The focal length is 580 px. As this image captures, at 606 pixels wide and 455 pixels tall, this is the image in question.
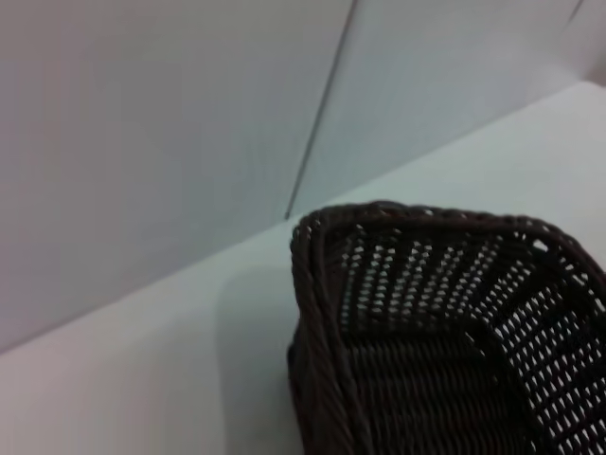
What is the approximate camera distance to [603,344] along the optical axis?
424 millimetres

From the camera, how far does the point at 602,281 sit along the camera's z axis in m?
0.427
